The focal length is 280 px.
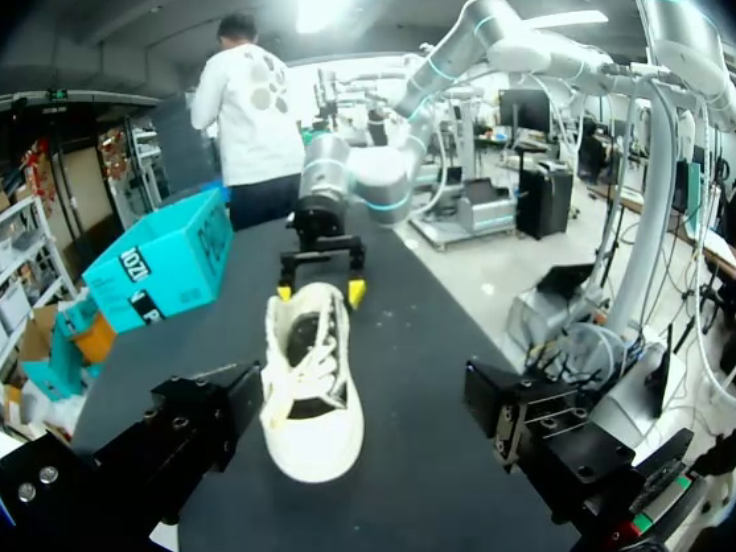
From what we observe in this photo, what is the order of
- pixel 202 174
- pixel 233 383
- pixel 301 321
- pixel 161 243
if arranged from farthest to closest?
1. pixel 202 174
2. pixel 161 243
3. pixel 301 321
4. pixel 233 383

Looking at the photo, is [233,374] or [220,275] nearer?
[233,374]

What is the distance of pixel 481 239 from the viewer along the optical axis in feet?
6.837

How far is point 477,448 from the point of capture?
21.6 cm

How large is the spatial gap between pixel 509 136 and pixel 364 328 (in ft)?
7.522

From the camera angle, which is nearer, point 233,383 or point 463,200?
point 233,383

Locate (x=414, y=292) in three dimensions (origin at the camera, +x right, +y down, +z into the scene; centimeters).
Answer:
(7.3, 2.6, 43.8)

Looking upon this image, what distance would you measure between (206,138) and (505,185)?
2.326 m

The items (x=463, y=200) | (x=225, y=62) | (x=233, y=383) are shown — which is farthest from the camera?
(x=463, y=200)

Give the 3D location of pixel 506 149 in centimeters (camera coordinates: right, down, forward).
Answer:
(116.8, -104.7, 196.4)

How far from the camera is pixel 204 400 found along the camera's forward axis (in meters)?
0.063

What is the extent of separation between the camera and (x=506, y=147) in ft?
6.399

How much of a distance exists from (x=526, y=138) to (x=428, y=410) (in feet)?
7.812

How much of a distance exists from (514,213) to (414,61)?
56.24 inches

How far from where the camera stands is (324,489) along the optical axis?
20.0 centimetres

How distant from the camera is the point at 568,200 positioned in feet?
5.930

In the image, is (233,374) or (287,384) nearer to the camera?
(233,374)

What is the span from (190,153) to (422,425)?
1930mm

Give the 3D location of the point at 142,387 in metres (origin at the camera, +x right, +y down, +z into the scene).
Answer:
(-0.353, 0.179, 0.305)

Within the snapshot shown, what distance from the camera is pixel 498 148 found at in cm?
212.3

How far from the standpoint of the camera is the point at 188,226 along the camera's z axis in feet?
1.394

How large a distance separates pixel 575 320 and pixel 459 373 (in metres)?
0.923

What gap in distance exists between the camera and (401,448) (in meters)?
0.231
